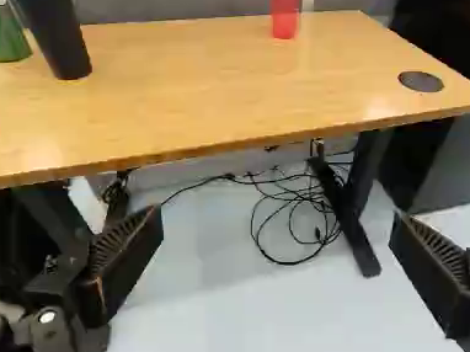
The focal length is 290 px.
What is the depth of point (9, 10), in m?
0.611
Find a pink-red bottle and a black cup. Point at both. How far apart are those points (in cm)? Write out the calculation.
Pink-red bottle: pixel (284, 4), depth ≈ 76.0 cm
Black cup: pixel (44, 0), depth ≈ 50.8 cm
Gap across the image ≈ 44.5 cm
Depth gap = 76.0 - 50.8 = 25.2 cm
Straight-line distance = √(gap across the image² + depth gap²) = √(44.5² + 25.2²) = 51.1 cm
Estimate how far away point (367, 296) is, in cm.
93.2
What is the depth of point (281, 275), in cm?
97.7
